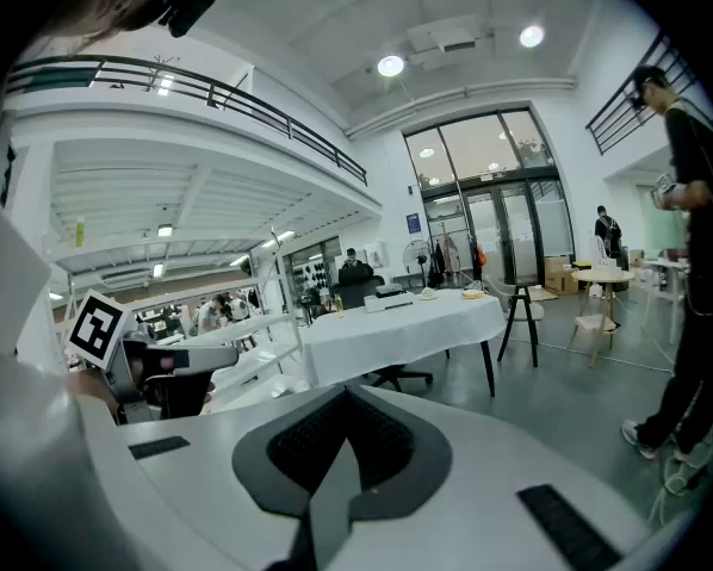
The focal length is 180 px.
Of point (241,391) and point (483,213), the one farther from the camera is point (483,213).
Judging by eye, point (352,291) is 1.65 meters from the camera.
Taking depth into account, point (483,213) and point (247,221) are 5.25 meters apart.
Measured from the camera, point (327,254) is 5.65 meters away.
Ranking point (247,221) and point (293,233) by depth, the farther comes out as point (293,233).
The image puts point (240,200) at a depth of 2.55 meters.
